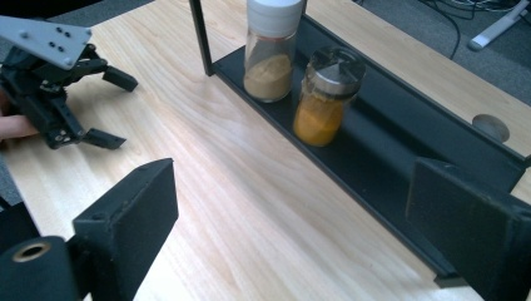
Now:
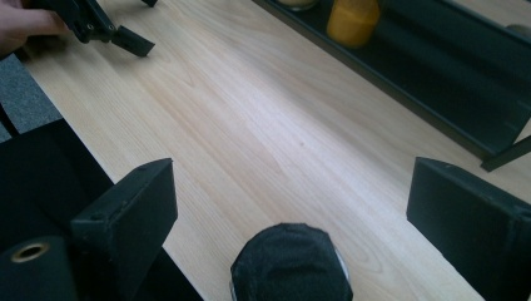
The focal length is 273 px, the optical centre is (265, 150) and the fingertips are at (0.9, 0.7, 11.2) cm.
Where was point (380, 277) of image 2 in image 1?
out of view
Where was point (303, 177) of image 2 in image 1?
[255, 290]
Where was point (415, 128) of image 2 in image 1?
[372, 235]
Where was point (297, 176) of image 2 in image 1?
[249, 288]
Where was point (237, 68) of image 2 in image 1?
[204, 163]
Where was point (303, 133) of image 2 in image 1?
[261, 239]
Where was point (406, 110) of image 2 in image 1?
[365, 214]
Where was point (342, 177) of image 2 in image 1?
[293, 291]
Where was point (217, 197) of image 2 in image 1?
out of view
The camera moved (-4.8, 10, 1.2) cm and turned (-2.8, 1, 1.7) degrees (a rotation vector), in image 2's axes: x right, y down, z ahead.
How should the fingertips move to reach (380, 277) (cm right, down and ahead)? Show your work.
Match in image 1: out of view, so can't triangulate
Depth by eye ~ 22.6 cm
Right of the camera = (x - centre x) * depth / focal length = (380 - 265) * 22.6 / 273 = 9.5 cm
Down from the camera = (y - centre y) * depth / focal length = (277 - 150) * 22.6 / 273 = 10.5 cm
Offset = (right, down, depth) - fingertips = (9.5, 10.5, 22.6) - (0.9, 0.7, 11.2) = (8.6, 9.8, 11.4) cm
Is that point where the fingertips would close? no
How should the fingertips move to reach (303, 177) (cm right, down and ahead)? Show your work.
Match in image 1: (255, 290)
Lens distortion: small
Without the rotation = (255, 290) rotated by (2.8, -1, -1.7) degrees = (254, 274)
Shift in y = 274 - 177 = 97 px
Pixels from centre = 274 - 150 = 124 px
Depth = (focal length * move down - pixels from centre * move ahead) / shift = (273 * 10 - 124 * 1.2) / 97 = (2730 - 148.8) / 97 = 2581.2 / 97 = 26.6 cm
Right of the camera = (x - centre x) * depth / focal length = (303 - 265) * 26.6 / 273 = 3.7 cm
Down from the camera = (y - centre y) * depth / focal length = (177 - 150) * 26.6 / 273 = 2.6 cm
Offset = (right, down, depth) - fingertips = (3.7, 2.6, 26.6) - (0.9, 0.7, 11.2) = (2.8, 1.9, 15.4) cm
Is that point where the fingertips would close? no
